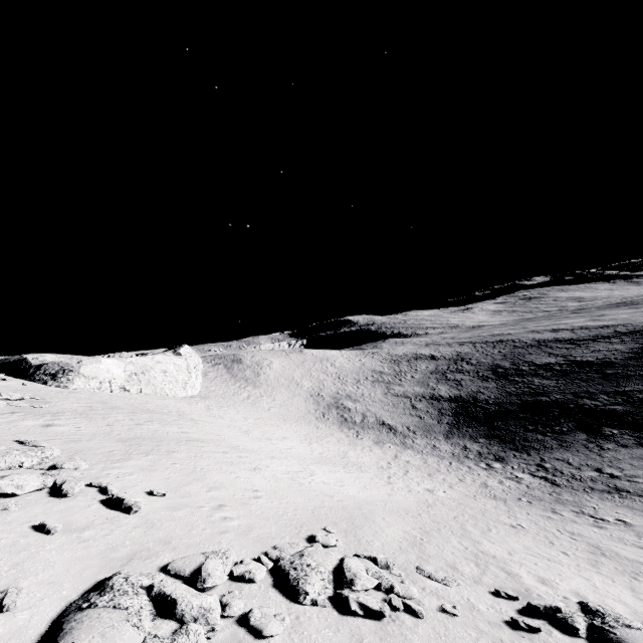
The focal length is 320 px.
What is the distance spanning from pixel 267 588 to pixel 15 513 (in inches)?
314

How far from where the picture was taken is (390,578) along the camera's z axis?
9.91m

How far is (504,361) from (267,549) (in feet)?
233

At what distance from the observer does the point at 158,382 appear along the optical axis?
43.2 m

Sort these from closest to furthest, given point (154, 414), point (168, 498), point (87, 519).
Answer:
point (87, 519), point (168, 498), point (154, 414)

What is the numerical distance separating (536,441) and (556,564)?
90.6ft

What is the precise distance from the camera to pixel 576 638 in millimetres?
8273

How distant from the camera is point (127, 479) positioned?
13758 mm

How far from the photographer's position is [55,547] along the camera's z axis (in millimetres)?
8562

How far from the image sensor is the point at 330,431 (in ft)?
151

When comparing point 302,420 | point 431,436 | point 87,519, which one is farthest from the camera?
point 302,420

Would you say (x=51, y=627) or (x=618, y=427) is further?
(x=618, y=427)

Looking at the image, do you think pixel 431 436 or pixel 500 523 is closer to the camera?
pixel 500 523

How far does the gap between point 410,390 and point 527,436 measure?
24912 millimetres

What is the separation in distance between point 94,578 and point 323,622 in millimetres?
5566

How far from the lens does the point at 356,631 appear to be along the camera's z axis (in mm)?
7527

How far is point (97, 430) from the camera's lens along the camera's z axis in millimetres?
19953

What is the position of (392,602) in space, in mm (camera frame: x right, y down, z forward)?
(1940, 7690, 8805)

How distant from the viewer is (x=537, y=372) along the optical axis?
5784 cm

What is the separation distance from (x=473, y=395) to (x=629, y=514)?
36121mm

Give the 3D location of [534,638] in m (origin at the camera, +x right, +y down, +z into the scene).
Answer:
(5.42, 8.04, 8.16)

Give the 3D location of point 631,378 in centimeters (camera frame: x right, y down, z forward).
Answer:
(4314, 790, 4475)

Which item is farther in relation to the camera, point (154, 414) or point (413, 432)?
point (413, 432)
